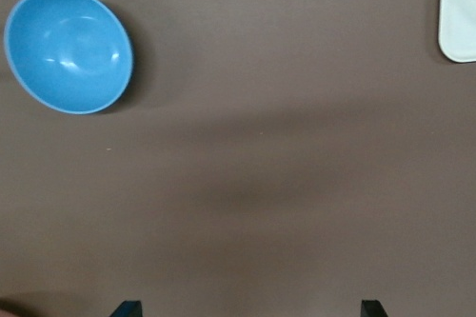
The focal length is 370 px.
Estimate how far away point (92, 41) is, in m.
0.440
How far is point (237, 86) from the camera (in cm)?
47.3
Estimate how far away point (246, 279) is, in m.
0.569
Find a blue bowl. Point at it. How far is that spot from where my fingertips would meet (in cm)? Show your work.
Where the fingertips would meet: at (253, 308), depth ≈ 16.4 cm
Blue bowl: at (67, 45), depth ≈ 43.8 cm
Ahead = object depth − fingertip depth = 43.8 − 16.4 = 27.4 cm
Right of the fingertips ≈ -24.0 cm
Down from the fingertips ≈ -21.0 cm
Straight-line distance = √(ahead² + right² + down²) = √(27.4² + (-24.0)² + (-21.0)²) = 42.0 cm
